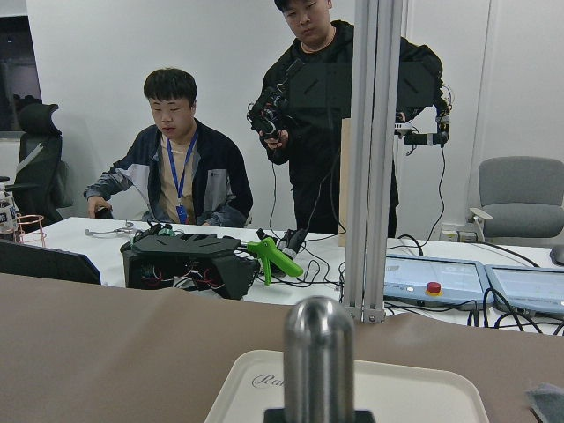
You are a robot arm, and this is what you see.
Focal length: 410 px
Q1. Distance from camera to the point at 130,44: does it exceed 2 metres? (Y/N)
A1. Y

Q2. How far is the point at 522,170 from the point at 468,269 (m)? Leave out the unit.
A2. 1.45

Q3. depth from camera for the point at 538,86
I need it in m. Leave out the unit.
A3. 2.27

Q4. How far away from the viewer does the point at 468,269 sit (m)? Leave out the unit.
A4. 1.03

Q5. What distance separates the point at 522,170 from the camera (m)? Leave out the unit.
A5. 2.18

Q6. what's the real distance the point at 505,77 to the point at 538,86
I need it in m. Leave out the unit.
A6. 0.19

Q7. Give me the depth of the point at 289,258. I need it in m. Leave out the unit.
A7. 1.06

